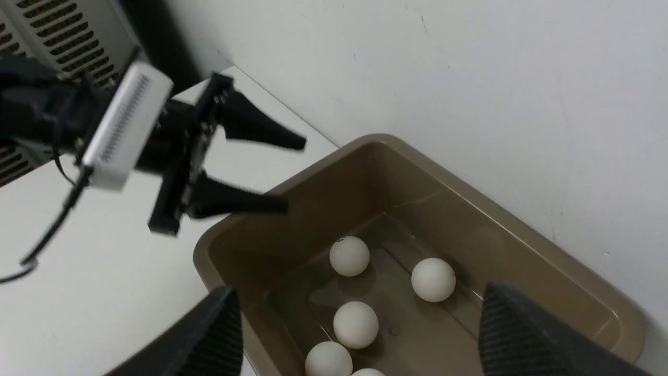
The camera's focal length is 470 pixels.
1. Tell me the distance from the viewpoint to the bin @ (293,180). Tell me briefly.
About 0.458 m.
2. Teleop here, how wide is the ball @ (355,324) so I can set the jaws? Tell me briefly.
Something like 0.041 m.
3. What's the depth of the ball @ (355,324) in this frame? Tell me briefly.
The ball @ (355,324) sits about 0.411 m away.
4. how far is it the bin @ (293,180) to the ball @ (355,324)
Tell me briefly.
My estimate is 0.148 m.
